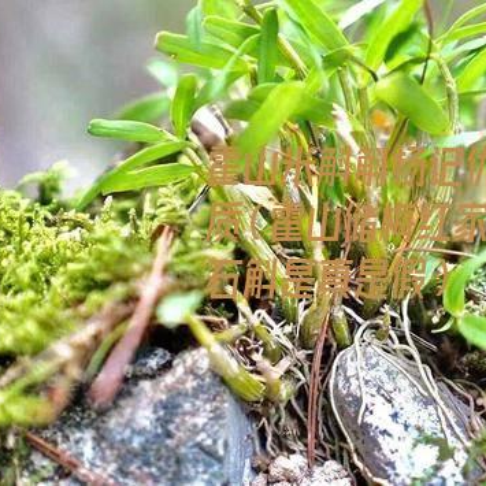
The distance from the camera to the surface at (333, 269) is 332 millimetres.
The sunlit leaf @ (130, 166) appears at a camera distance of 325 millimetres.
In this image, the depth of the surface at (147, 381) is roughly 302 millimetres.
The surface at (304, 264) appears at a camera distance of 335 millimetres.
From where the picture was taken, the surface at (329, 190) is about 342 millimetres away.
